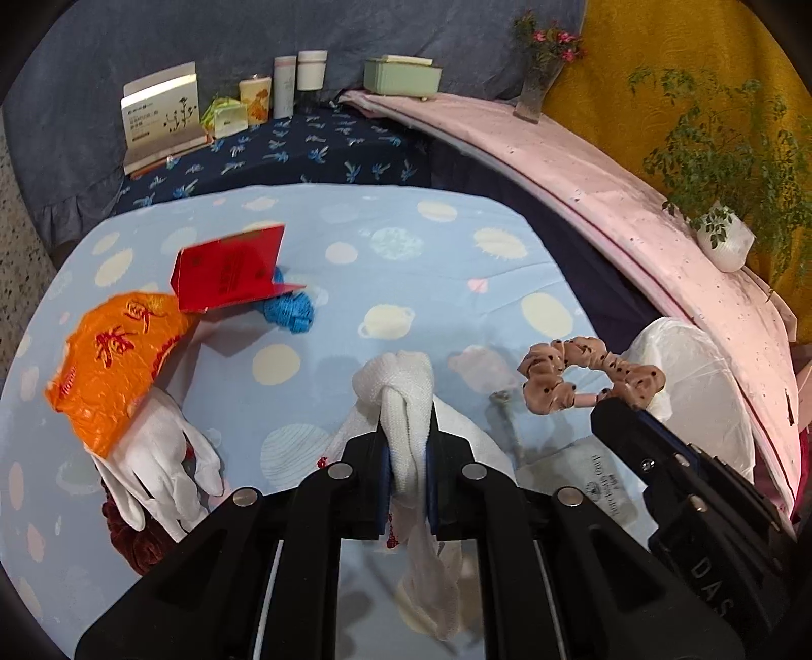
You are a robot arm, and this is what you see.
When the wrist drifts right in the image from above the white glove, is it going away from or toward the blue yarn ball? toward
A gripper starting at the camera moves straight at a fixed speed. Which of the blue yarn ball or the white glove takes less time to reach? the white glove
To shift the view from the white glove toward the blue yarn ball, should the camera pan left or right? right
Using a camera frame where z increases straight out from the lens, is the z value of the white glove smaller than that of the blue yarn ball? yes
